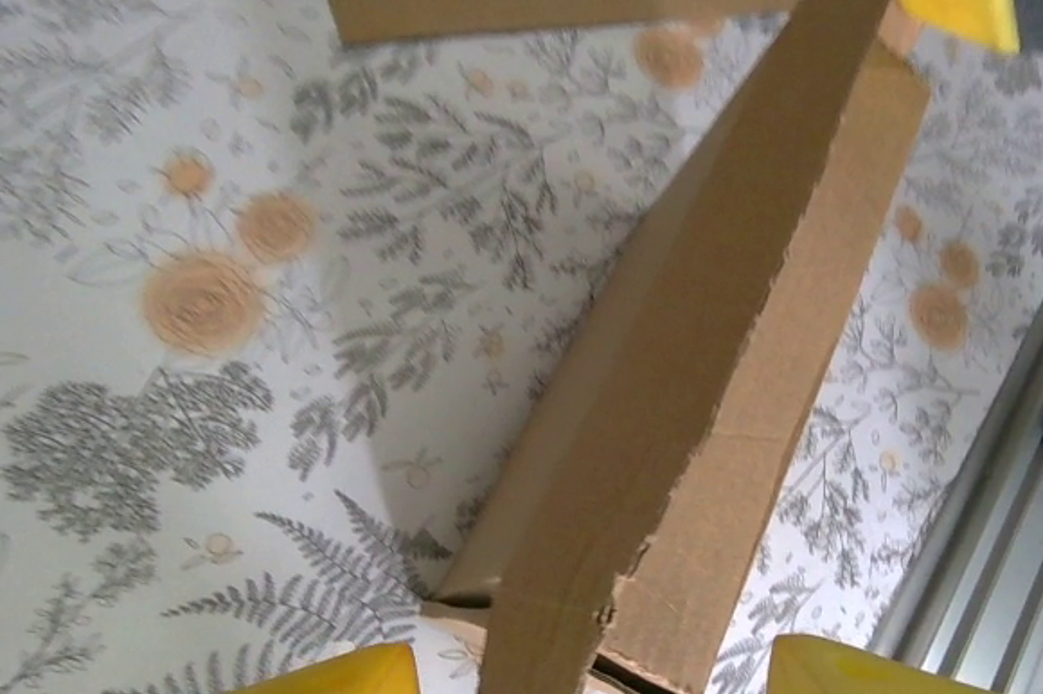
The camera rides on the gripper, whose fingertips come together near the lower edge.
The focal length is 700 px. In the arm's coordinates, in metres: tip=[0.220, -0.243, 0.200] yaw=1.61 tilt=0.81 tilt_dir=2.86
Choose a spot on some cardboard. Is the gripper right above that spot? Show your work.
Cardboard: pixel (601, 565)
Spot straight below the gripper: (566, 671)
Gap right in the picture ≈ 0.006 m
Gap up in the picture ≈ 0.017 m
Picture right, in the arm's axes = (cos(yaw), sin(yaw)) = (cos(1.61), sin(1.61)) = (-0.039, 0.999)
Picture up, in the arm's axes = (-sin(yaw), cos(yaw)) = (-0.999, -0.039)
Move = gap right · picture right + gap up · picture up = 0.006 · (-0.039, 0.999) + 0.017 · (-0.999, -0.039) = (-0.017, 0.005) m
Target = tip + move = (0.220, -0.243) + (-0.017, 0.005) = (0.203, -0.238) m
Length of the move = √((-0.017)² + 0.005²) = 0.018 m
Lined up (within 0.02 m)? 0.018 < 0.02, so yes
